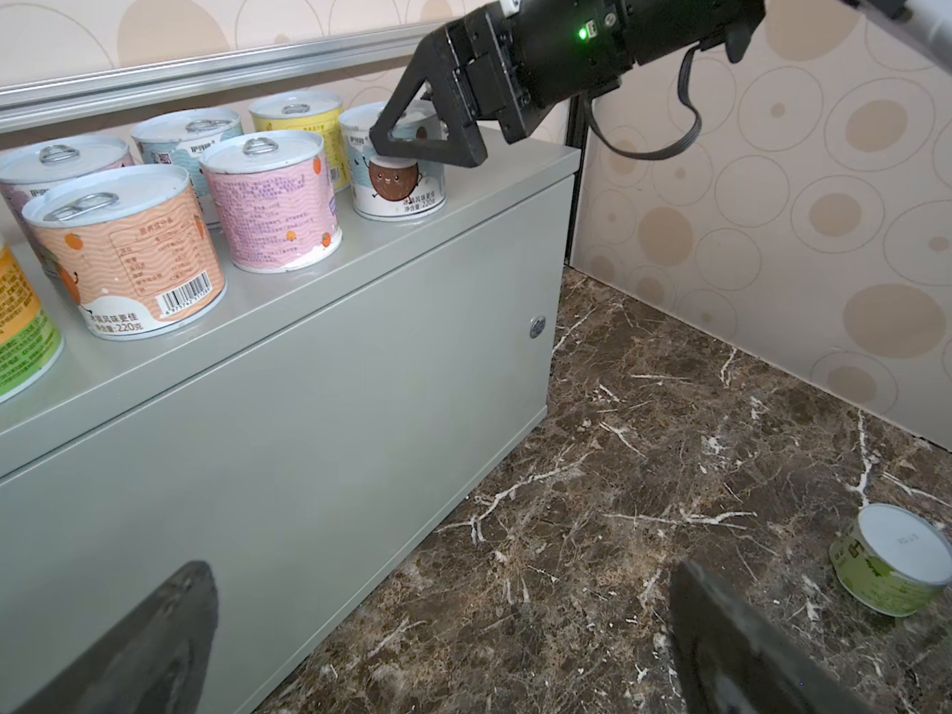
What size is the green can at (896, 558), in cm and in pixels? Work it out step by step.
Real span: about 9.8 cm
Opposite edges: (860, 601), (927, 522)
Span in pixels = sqrt((927 - 860)^2 + (601 - 522)^2) = 104 px
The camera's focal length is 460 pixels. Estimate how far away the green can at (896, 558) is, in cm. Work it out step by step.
Depth = focal length * real span / span in pixels = 460 * 9.8 / 104 = 43.3 cm
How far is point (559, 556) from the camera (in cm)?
50.3
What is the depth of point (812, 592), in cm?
46.5
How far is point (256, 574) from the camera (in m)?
0.344
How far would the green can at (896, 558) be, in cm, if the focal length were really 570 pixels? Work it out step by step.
Depth = focal length * real span / span in pixels = 570 * 9.8 / 104 = 53.7 cm
